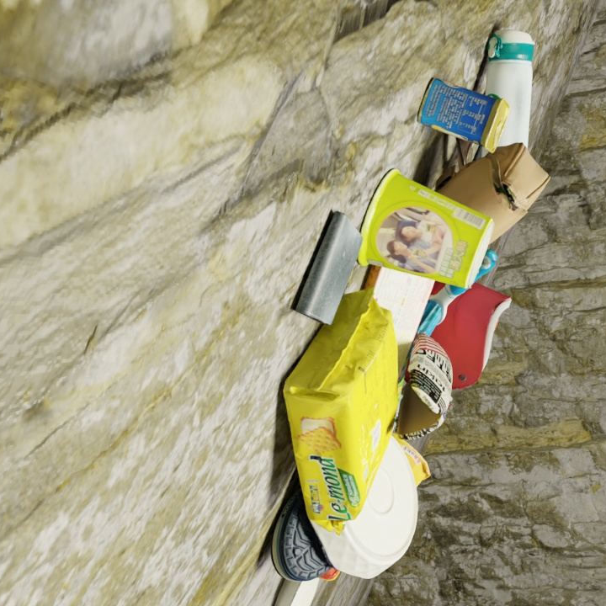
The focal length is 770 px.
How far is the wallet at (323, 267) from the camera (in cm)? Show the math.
Edge pixels: (347, 216), (306, 316)
Real size ≈ 10.2 cm
Size in the image = √((347 − 306)² + (316 − 216)²) = 108 px
Depth = focal length × real size / size in the image = 770 × 10.2 / 108 = 72.7 cm
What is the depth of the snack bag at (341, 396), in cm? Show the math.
Edge pixels: (344, 295), (342, 527)
Real size ≈ 25.1 cm
Size in the image = √((344 − 342)² + (527 − 295)²) = 232 px
Depth = focal length × real size / size in the image = 770 × 25.1 / 232 = 83.3 cm
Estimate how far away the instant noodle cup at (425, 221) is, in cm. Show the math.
Edge pixels: (366, 212), (485, 255)
Real size ≈ 13.7 cm
Size in the image = √((485 − 366)² + (255 − 212)²) = 127 px
Depth = focal length × real size / size in the image = 770 × 13.7 / 127 = 83.1 cm
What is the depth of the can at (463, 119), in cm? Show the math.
Edge pixels: (423, 99), (503, 128)
Real size ≈ 9.7 cm
Size in the image = √((503 − 423)² + (128 − 99)²) = 85 px
Depth = focal length × real size / size in the image = 770 × 9.7 / 85 = 87.9 cm
